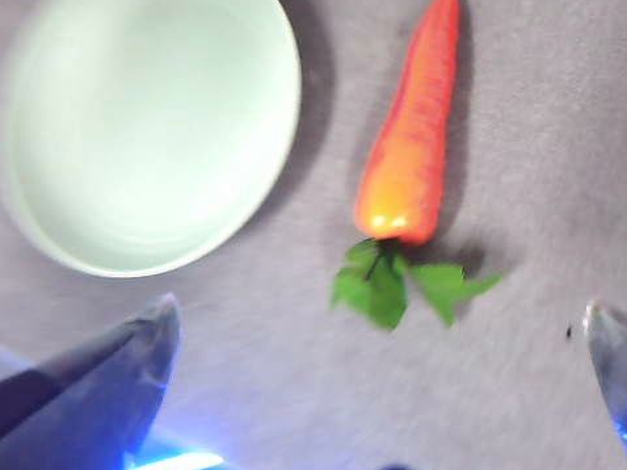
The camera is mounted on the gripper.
### How far are the gripper fingertips from the green plate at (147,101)? No need to be exact. Tell me briefly.
Estimated at 11 inches.

### Looking at this frame, should the TCP go left to align with the carrot? Yes or no?
no

### From the tips of the fingers, how far forward along the approach axis is the carrot? No need to be exact. Tell me briefly.
Approximately 7 inches.

